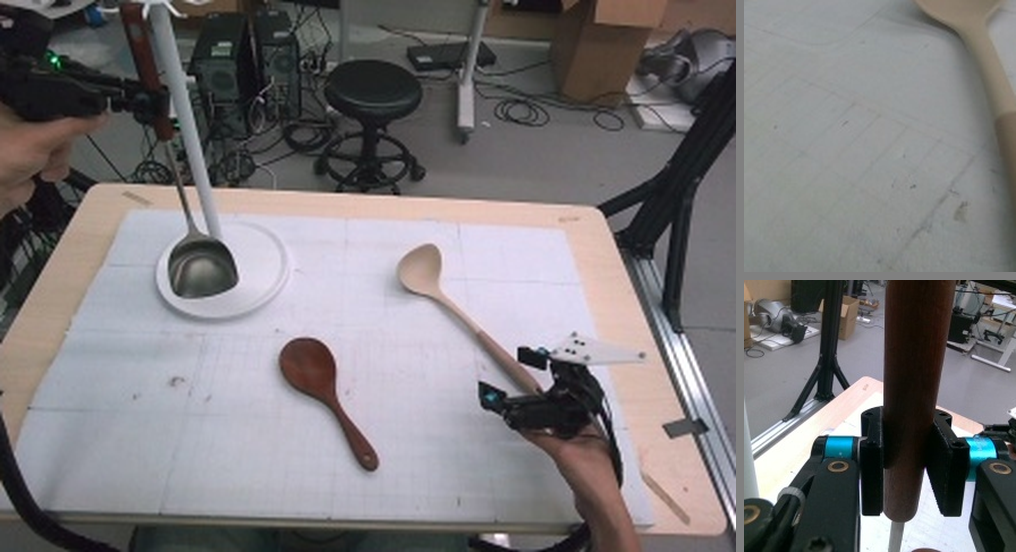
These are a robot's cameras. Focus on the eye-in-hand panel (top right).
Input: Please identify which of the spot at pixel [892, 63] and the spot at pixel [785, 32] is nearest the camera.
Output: the spot at pixel [892, 63]
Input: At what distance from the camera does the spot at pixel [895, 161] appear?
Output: approximately 196 mm
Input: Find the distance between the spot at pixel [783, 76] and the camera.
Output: approximately 258 mm
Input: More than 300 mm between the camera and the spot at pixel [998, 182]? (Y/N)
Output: N
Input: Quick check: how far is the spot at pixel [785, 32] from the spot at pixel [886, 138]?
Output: approximately 152 mm
